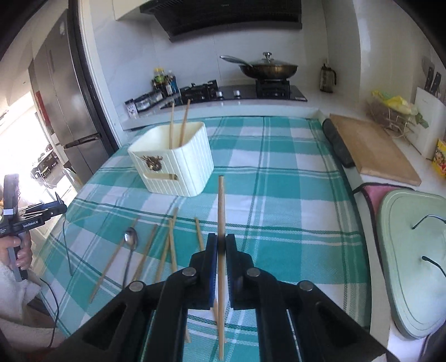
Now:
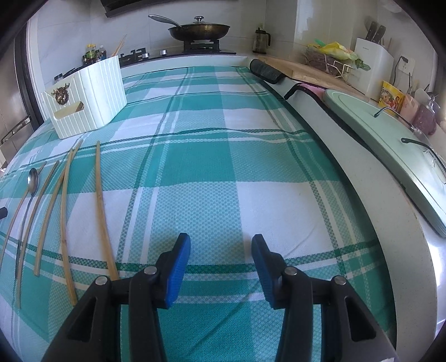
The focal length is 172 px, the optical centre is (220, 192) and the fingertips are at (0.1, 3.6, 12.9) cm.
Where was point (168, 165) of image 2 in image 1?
[259, 263]
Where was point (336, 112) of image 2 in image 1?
[378, 234]
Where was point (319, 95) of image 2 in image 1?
[375, 208]
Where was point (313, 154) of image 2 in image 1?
[356, 259]
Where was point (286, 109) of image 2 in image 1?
[350, 202]
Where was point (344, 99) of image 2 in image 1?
[394, 212]
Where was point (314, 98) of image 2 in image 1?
[370, 211]
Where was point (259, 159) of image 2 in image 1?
[319, 264]
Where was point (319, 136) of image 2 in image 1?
[366, 242]
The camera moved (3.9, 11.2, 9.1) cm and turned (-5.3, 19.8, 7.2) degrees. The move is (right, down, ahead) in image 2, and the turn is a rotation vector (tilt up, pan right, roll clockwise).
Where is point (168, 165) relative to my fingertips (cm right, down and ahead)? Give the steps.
Match in image 1: (259, 263)
Lens distortion: too large to triangulate
Depth ≈ 17.7 cm
Right of the camera ≈ -5.5 cm
Down from the camera ≈ -2.9 cm
From the fingertips = (right, down, depth) − fingertips = (-5.5, -2.9, 17.7) − (0.1, 3.6, 12.9) = (-5.6, -6.5, 4.8) cm
Between the fingers? no
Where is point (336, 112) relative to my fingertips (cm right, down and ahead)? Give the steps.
Match in image 1: (378, 234)
Lens distortion: too large to triangulate
Depth ≈ 13.9 cm
Right of the camera ≈ 12.7 cm
Down from the camera ≈ -8.7 cm
From the fingertips = (right, down, depth) − fingertips = (12.7, -8.7, 13.9) − (0.1, 3.6, 12.9) = (12.6, -12.3, 1.0) cm
Between the fingers? no
